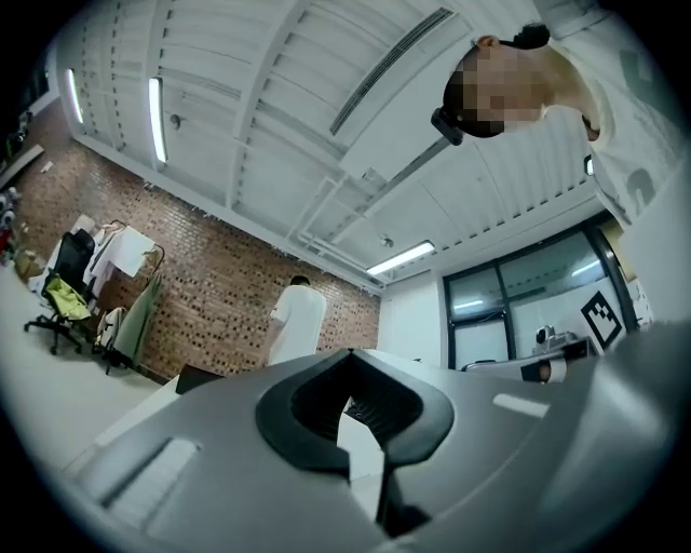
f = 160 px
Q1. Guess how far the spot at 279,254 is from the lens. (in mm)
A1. Estimated at 2510 millimeters.

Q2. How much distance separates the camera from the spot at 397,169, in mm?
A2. Maybe 1298 millimeters.

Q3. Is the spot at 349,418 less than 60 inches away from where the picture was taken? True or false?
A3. True

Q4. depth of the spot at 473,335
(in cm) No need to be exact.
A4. Roughly 199 centimeters.

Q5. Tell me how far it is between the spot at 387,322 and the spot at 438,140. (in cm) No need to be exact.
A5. The distance is about 297 centimeters.

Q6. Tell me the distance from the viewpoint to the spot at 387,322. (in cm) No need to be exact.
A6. Approximately 310 centimeters.

